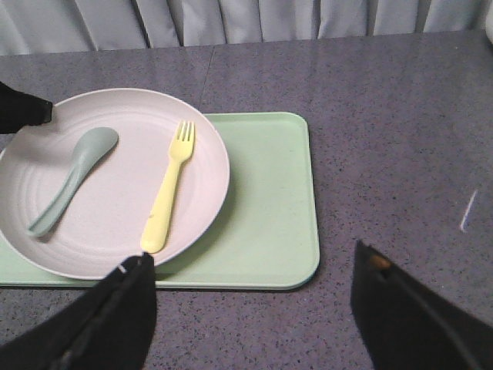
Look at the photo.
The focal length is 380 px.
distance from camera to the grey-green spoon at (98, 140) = 46.1 cm.
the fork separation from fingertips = 27.3 cm.
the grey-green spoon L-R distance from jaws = Left: 18.2 cm.
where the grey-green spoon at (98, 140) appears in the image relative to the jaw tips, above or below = Above.
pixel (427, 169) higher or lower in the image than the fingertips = Higher.
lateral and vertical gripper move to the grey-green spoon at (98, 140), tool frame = Left: 18.2 cm and down: 5.1 cm.
